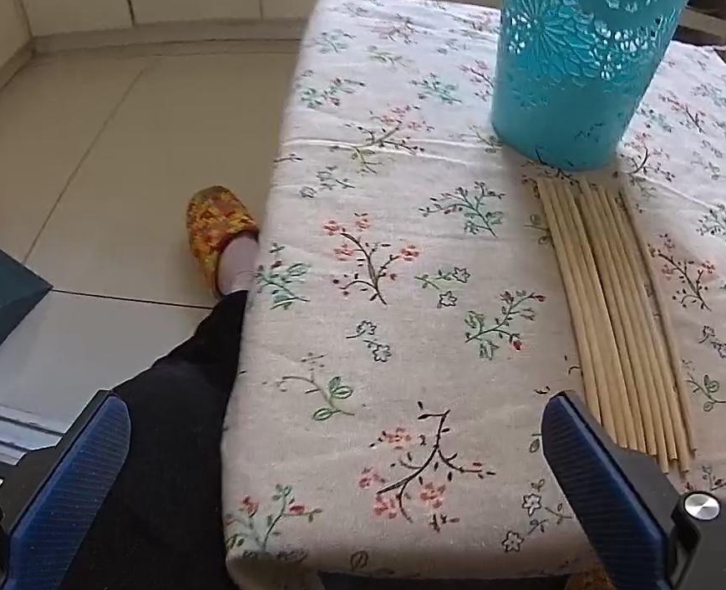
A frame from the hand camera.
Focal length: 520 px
### how far away is the point at (632, 254) from the camera in this shot
A rough figure will do.
0.29 m.

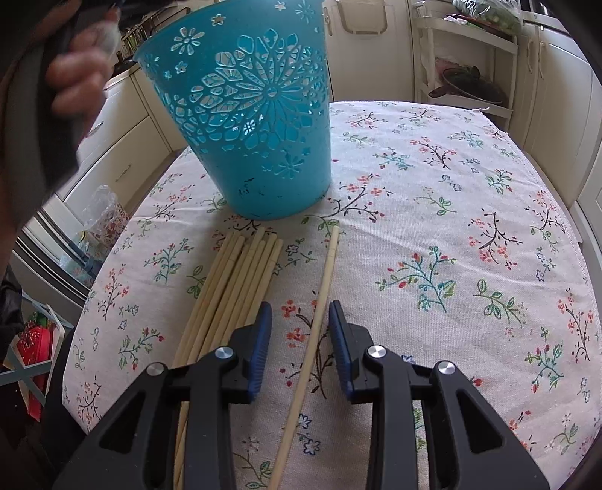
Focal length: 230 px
### how far away is the point at (125, 316) from the camera in this shot
A rough figure will do.
0.15 m.

